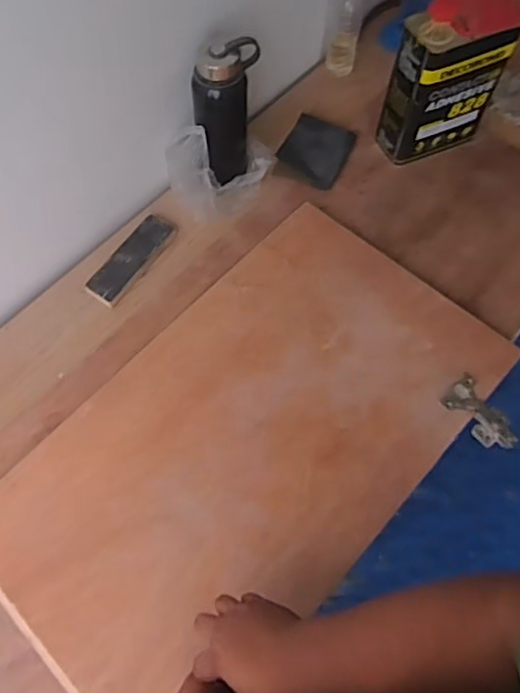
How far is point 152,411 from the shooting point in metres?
0.863

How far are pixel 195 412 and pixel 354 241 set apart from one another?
369 mm

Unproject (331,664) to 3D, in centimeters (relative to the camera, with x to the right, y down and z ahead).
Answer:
(5.5, 25.3, 50.8)

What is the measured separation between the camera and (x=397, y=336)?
90.7 cm

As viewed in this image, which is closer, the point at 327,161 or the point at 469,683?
the point at 469,683

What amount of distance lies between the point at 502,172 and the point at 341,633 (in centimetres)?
84.3

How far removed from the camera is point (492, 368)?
87.5 centimetres

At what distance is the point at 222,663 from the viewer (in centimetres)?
58.9

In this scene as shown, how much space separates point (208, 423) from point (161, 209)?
0.395 metres

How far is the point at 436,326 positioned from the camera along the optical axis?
89.8 centimetres

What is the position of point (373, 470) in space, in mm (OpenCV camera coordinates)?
(149, 162, 829)

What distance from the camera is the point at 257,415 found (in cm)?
84.0

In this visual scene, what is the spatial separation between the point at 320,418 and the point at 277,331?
0.465 ft

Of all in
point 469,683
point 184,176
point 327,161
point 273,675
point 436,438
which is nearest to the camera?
point 469,683

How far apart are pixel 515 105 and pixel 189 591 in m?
0.997

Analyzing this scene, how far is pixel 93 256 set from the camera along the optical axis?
0.971m

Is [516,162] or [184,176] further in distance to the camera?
[516,162]

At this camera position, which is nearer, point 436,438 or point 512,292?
point 436,438

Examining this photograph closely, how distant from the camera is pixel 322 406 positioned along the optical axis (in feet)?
2.809

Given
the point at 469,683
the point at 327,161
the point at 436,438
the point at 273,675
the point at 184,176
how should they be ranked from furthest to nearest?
1. the point at 327,161
2. the point at 184,176
3. the point at 436,438
4. the point at 273,675
5. the point at 469,683

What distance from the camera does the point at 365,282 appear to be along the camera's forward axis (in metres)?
0.931

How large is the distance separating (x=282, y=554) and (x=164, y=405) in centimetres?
25.6

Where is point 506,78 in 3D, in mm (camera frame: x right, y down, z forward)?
(478, -523, 1160)
